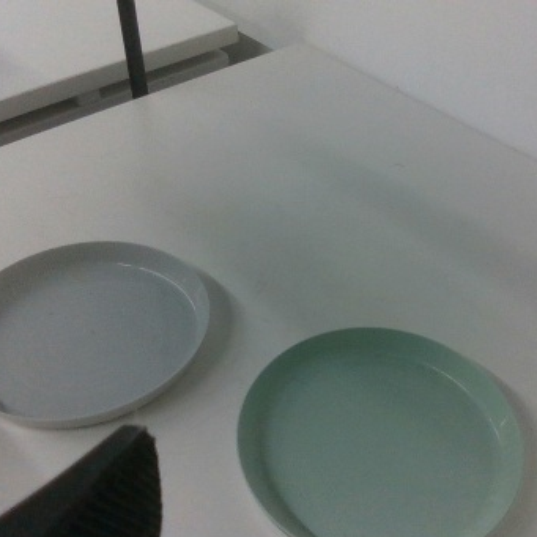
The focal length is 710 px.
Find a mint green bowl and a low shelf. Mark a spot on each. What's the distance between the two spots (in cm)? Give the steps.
Mint green bowl: pixel (381, 441), depth ≈ 46.6 cm
Low shelf: pixel (19, 63), depth ≈ 87.1 cm
Difference across the image ≈ 55.4 cm
Depth difference = 87.1 − 46.6 = 40.5 cm
Distance = √(difference across the image² + depth difference²) = √(55.4² + 40.5²) = 68.6 cm
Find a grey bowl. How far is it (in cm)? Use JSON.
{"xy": [84, 329], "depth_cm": 53.9}
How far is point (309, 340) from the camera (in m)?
0.51
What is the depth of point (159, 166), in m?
0.71
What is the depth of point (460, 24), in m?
0.74
